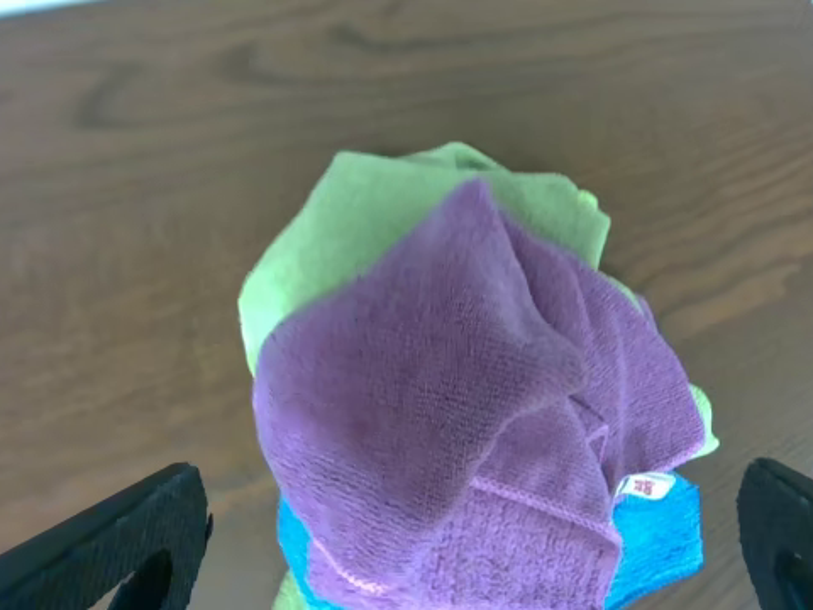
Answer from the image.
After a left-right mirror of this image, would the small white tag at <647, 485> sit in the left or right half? left
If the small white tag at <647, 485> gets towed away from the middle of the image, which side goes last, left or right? left
